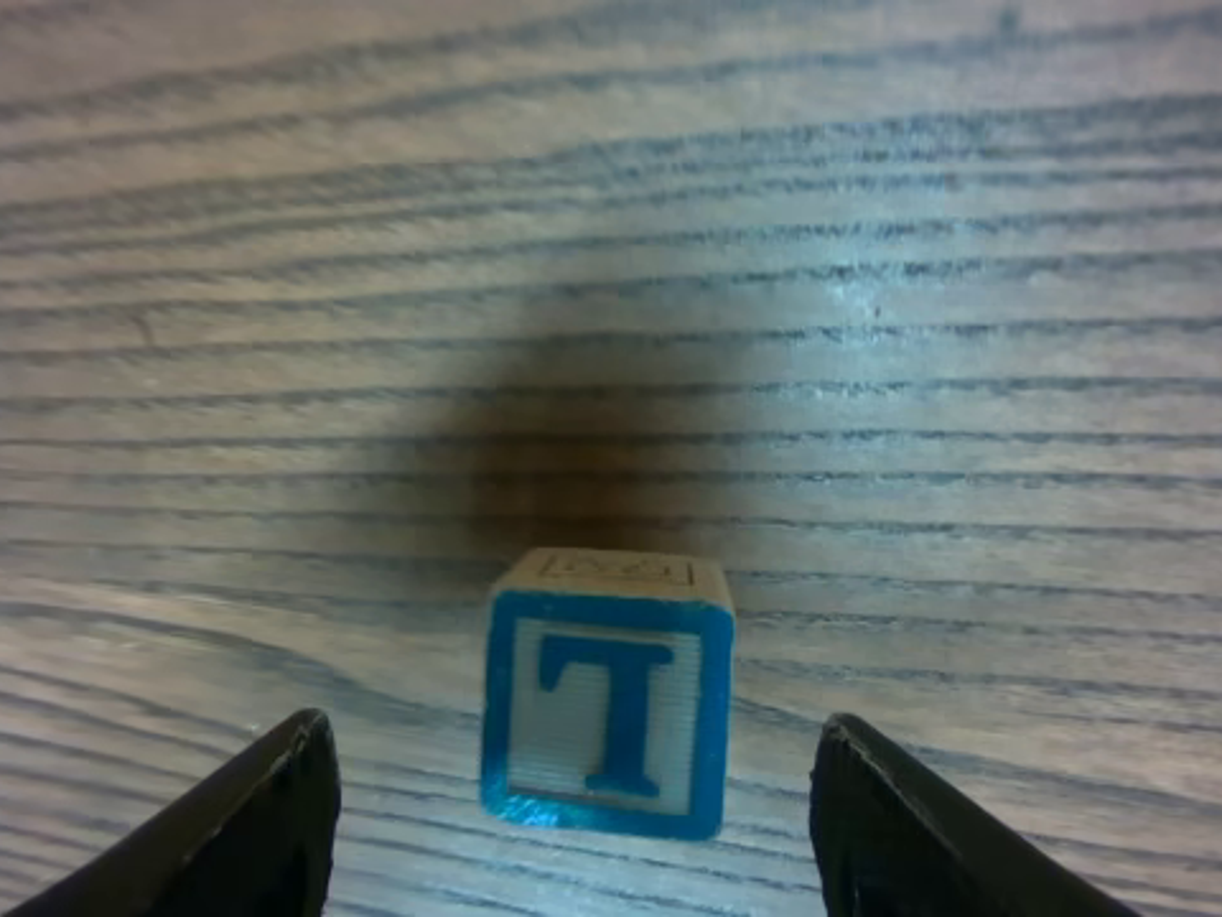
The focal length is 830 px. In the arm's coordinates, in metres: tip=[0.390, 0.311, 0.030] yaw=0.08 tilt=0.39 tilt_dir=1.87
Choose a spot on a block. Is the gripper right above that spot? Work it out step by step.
Block: at (614, 625)
Spot straight below the gripper: (570, 751)
Error right in the picture ≈ 0.004 m
Error up in the picture ≈ 0.015 m
Picture right, in the arm's axes = (cos(yaw), sin(yaw)) = (cos(0.08), sin(0.08)) = (0.997, 0.080)
Picture up, in the arm's axes = (-sin(yaw), cos(yaw)) = (-0.080, 0.997)
Move = error right × picture right + error up × picture up = 0.004 × (0.997, 0.080) + 0.015 × (-0.080, 0.997) = (0.003, 0.015) m
New position = tip + move = (0.390, 0.311) + (0.003, 0.015) = (0.393, 0.326) m
Distance to move = √(0.003² + 0.015²) = 0.015 m
Lined up (within 0.02 m)? 0.015 < 0.02, so yes
